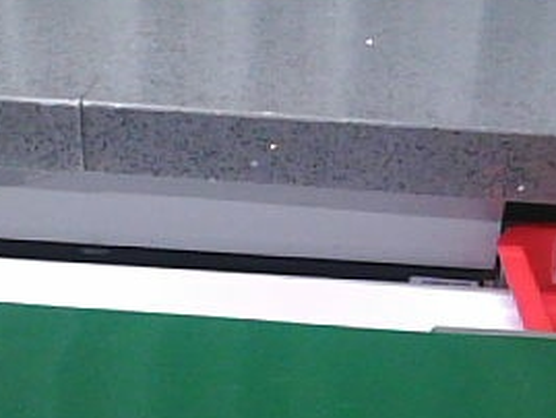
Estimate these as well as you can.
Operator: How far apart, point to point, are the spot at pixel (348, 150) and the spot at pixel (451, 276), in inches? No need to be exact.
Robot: 4 inches
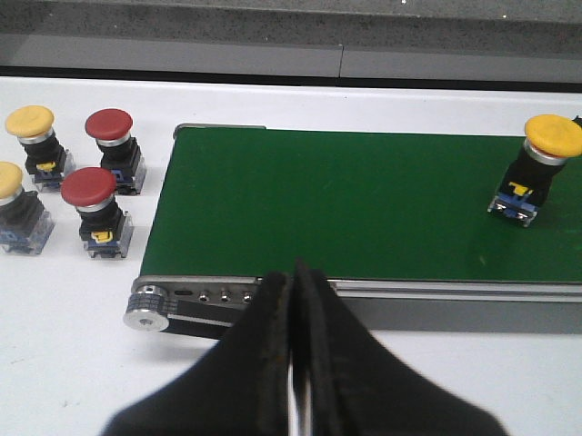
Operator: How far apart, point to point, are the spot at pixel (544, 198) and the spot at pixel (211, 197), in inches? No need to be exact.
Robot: 9 inches
